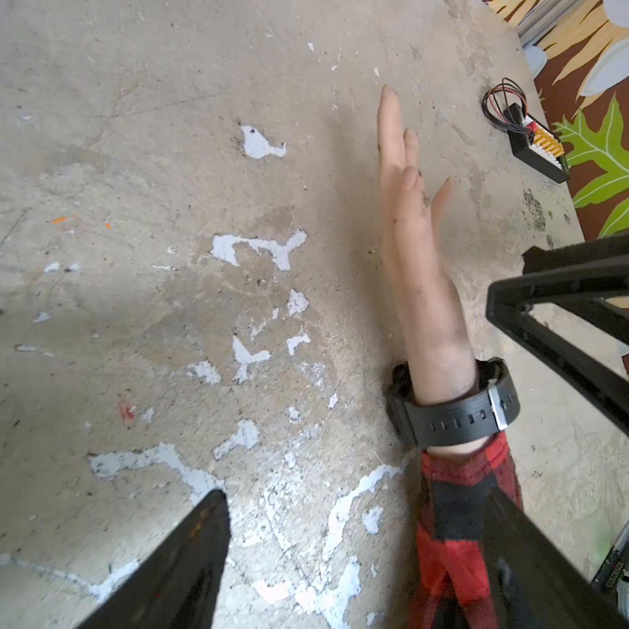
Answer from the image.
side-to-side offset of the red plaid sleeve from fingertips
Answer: 5.2 cm right
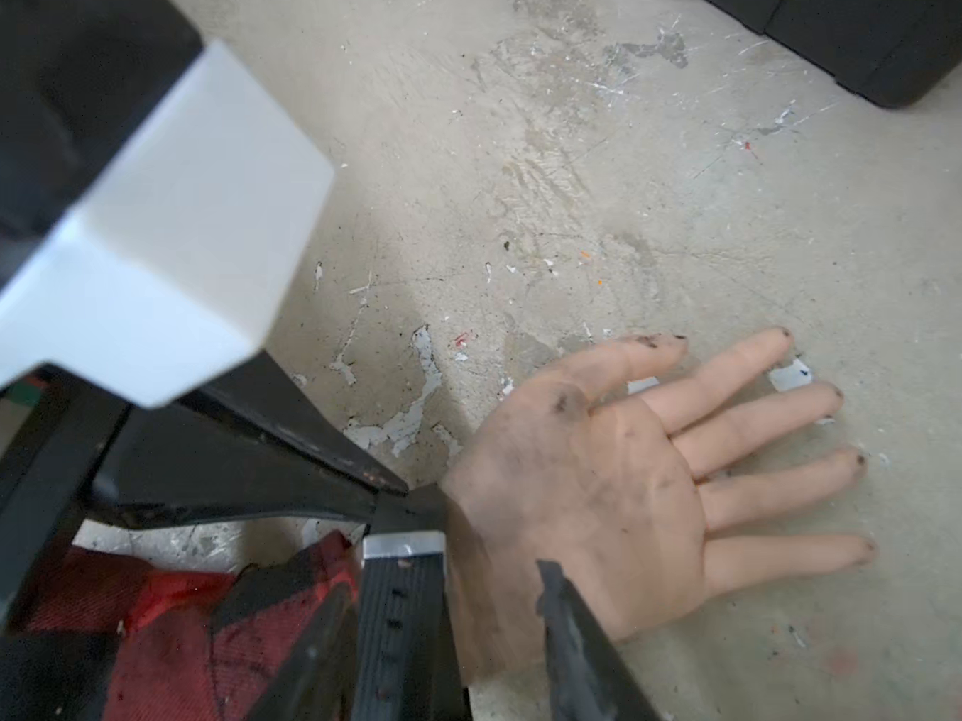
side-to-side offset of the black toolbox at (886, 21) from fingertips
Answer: 24.7 cm right
